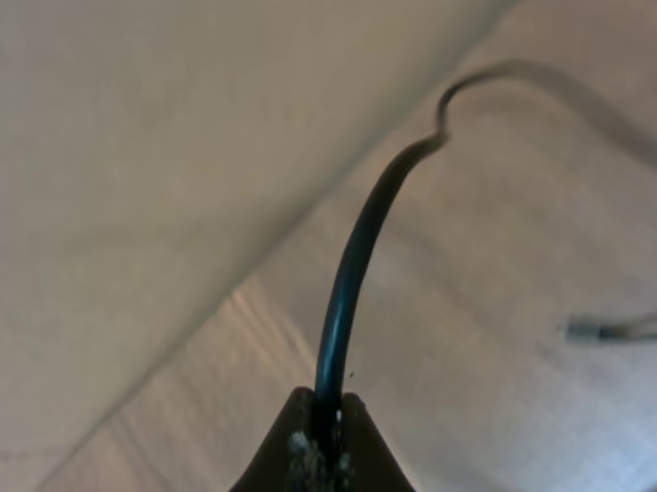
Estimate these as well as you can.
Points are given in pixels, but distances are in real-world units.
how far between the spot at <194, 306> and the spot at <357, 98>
Approximately 22.0 centimetres
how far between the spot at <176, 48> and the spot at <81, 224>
Approximately 12.3 centimetres
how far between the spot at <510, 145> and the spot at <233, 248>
Approximately 23.6 centimetres
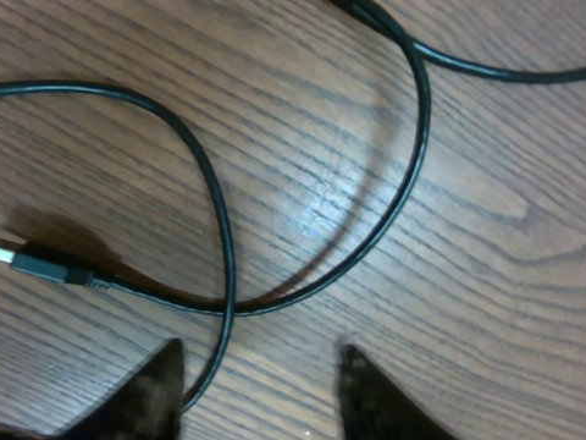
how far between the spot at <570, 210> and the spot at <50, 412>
Approximately 25.6 centimetres
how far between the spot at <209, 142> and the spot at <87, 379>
Approximately 11.6 centimetres
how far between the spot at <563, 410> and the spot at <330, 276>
Approximately 14.5 centimetres
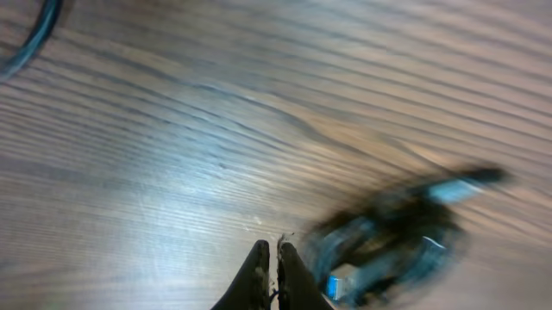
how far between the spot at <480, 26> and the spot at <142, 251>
Approximately 22.5 centimetres
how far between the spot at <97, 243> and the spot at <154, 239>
Approximately 3.5 centimetres
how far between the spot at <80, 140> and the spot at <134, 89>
Approximately 4.0 centimetres
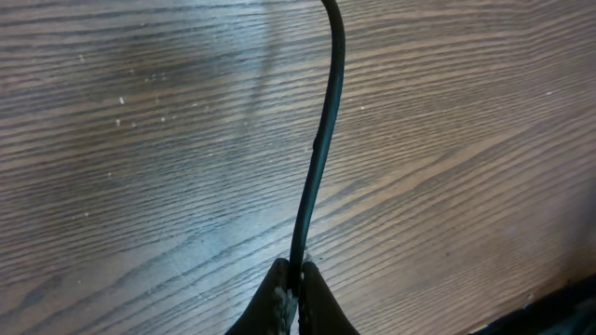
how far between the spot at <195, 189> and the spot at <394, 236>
Approximately 14.7 centimetres
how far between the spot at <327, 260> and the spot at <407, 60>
Approximately 14.1 centimetres
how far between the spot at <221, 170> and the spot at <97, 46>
Approximately 8.0 centimetres
